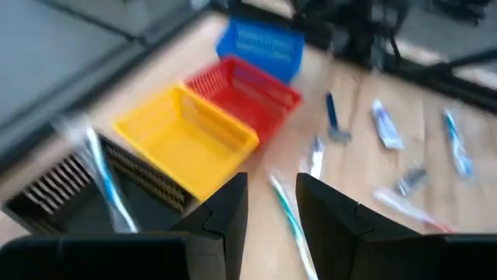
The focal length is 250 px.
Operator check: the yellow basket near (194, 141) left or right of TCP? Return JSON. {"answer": "left"}
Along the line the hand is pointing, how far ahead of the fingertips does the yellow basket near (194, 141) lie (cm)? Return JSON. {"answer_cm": 25.6}
